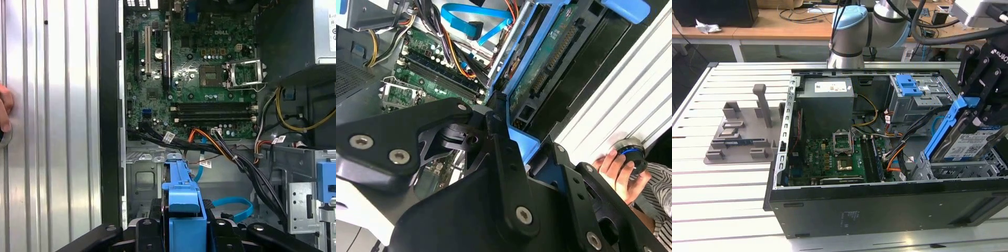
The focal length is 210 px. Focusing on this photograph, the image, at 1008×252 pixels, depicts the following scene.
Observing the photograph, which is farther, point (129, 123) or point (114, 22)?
point (129, 123)

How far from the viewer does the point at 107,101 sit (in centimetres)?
22.7

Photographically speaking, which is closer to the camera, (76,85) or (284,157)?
(284,157)

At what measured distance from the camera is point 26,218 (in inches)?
15.38

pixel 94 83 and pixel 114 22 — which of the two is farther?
pixel 94 83

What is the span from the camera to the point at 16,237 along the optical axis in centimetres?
39.0

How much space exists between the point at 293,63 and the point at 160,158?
0.761ft

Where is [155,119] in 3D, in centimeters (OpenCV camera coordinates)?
(-2.2, -1.6, 37.5)

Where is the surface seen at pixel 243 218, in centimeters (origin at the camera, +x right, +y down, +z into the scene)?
(8.1, 9.5, 22.0)

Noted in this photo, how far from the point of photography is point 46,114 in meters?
0.398

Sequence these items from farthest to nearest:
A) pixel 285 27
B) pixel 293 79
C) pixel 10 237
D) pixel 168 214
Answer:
pixel 10 237 > pixel 293 79 > pixel 285 27 > pixel 168 214

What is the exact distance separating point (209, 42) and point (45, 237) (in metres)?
0.484

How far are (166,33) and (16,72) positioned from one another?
0.305 metres

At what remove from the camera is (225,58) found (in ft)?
1.286

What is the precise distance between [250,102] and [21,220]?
485mm

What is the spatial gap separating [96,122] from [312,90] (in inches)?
16.43

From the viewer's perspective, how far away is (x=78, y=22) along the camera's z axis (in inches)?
15.92

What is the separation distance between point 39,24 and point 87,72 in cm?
13.4

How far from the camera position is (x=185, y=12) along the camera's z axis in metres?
0.378

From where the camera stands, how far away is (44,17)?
1.324ft

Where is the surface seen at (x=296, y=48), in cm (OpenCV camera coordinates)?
(18.0, -11.2, 28.5)

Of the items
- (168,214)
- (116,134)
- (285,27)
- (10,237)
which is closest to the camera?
(168,214)

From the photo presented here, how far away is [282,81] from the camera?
34.0 cm
